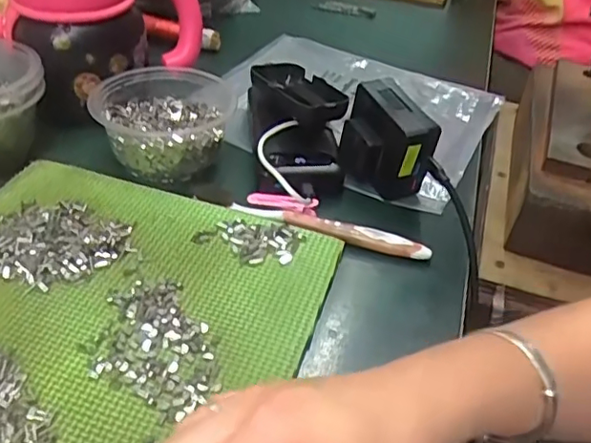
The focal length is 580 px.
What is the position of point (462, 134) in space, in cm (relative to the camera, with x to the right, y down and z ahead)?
(17.0, -8.9, 59.6)

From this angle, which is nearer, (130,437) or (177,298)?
(130,437)

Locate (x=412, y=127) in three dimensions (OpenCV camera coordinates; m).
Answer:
(0.090, -0.072, 0.448)

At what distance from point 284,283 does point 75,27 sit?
29.3cm

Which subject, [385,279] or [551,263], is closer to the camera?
[385,279]

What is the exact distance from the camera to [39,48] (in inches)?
20.43

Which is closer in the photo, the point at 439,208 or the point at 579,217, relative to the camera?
the point at 579,217

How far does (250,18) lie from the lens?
32.38 inches

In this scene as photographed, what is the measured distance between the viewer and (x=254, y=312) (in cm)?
37.2

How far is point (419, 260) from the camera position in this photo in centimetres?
43.2

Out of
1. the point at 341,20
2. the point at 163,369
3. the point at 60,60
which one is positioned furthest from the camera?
the point at 341,20

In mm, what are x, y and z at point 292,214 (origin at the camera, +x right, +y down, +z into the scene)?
(-2, -6, 452)

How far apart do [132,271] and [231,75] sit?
33.1 cm

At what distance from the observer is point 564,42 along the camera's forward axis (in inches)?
37.23

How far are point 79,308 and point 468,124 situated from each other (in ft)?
1.397

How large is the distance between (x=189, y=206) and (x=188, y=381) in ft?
0.542

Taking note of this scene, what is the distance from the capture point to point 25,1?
0.494 meters

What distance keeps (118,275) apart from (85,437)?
117 millimetres

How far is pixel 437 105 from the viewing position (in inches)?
24.74

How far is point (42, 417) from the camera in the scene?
0.990 feet

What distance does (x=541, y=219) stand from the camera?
1.431 ft

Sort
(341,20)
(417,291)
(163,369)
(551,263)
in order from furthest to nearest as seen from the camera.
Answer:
(341,20) → (551,263) → (417,291) → (163,369)

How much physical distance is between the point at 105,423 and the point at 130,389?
22mm
